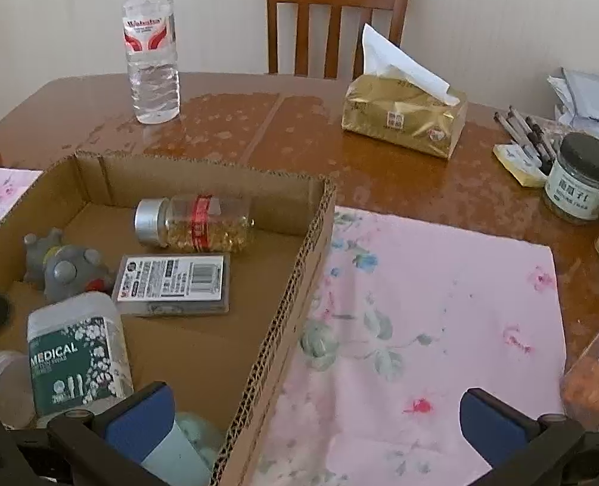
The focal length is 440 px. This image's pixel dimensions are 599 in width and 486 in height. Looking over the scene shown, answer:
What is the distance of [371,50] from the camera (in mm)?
462

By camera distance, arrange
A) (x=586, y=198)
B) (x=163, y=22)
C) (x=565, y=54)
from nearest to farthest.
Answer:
(x=586, y=198)
(x=163, y=22)
(x=565, y=54)

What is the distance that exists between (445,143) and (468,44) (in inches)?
32.85

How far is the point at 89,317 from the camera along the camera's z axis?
0.804ft

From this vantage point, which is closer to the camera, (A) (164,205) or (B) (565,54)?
(A) (164,205)

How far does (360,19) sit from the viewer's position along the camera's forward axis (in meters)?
1.077

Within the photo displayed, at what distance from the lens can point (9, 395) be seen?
0.213 m

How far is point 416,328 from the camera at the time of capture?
1.015 feet

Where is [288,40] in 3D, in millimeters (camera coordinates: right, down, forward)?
(-37, -571, 1156)

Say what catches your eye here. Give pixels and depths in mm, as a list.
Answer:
- pink cloth [428,329]: 309 mm
- gold tissue pack [406,115]: 461 mm
- flat grey barcode case [172,286]: 307 mm
- green MEDICAL tub [77,354]: 230 mm
- silver cap [150,223]: 326 mm
- open cardboard box [286,307]: 236 mm

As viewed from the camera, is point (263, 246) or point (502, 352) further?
point (263, 246)

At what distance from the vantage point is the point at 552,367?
0.280 meters

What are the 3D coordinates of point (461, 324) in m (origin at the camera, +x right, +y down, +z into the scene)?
(0.121, 0.059, 0.311)

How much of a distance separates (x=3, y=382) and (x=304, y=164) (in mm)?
353

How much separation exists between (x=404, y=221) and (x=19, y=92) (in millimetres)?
1747

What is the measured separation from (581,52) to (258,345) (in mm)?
1254

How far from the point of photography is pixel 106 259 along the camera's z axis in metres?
0.348

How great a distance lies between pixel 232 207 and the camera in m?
0.326
